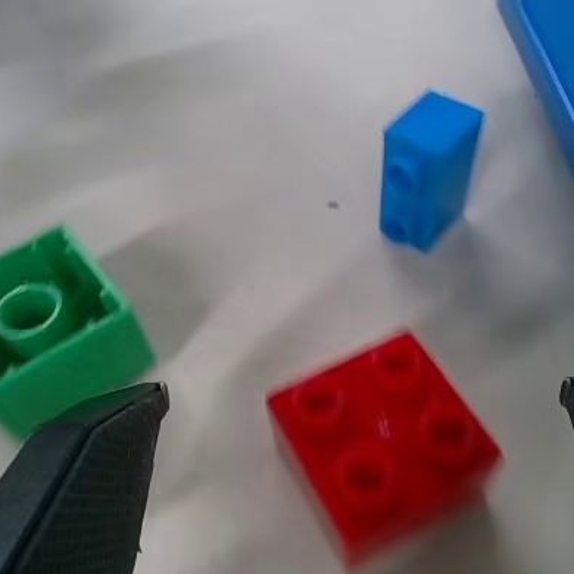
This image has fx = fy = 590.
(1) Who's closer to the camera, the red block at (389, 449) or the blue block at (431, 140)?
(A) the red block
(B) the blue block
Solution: (A) the red block
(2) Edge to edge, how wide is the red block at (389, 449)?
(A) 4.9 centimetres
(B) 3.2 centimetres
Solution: (B) 3.2 centimetres
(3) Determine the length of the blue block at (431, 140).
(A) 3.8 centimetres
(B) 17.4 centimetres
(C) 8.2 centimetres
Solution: (A) 3.8 centimetres
